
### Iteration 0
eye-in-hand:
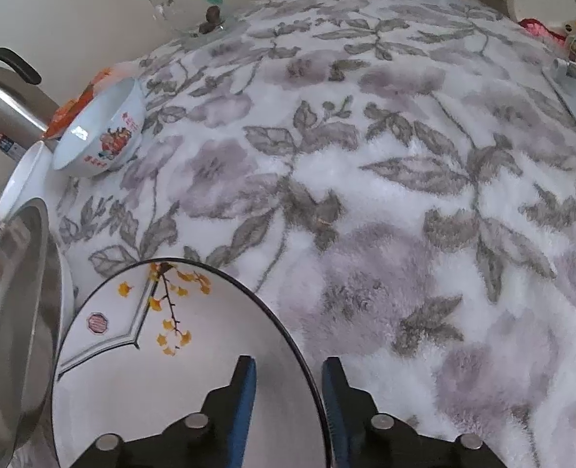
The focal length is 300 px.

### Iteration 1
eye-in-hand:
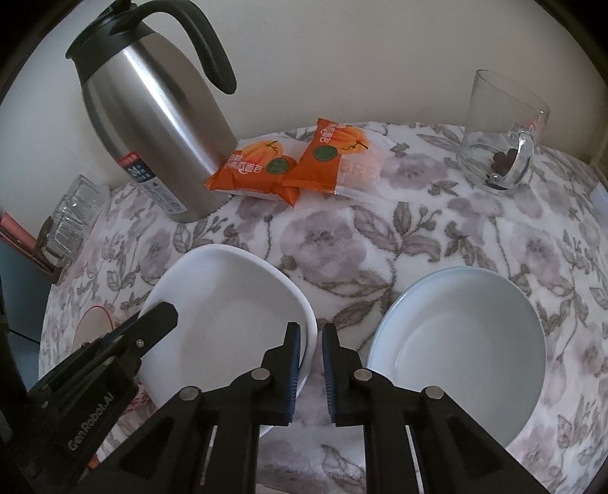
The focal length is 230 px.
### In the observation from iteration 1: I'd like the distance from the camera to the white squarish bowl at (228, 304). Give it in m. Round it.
0.15 m

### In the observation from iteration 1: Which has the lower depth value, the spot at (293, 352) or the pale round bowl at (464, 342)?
the spot at (293, 352)

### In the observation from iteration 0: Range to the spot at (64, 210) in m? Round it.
0.27 m

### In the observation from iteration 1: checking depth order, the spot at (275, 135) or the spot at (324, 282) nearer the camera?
the spot at (324, 282)

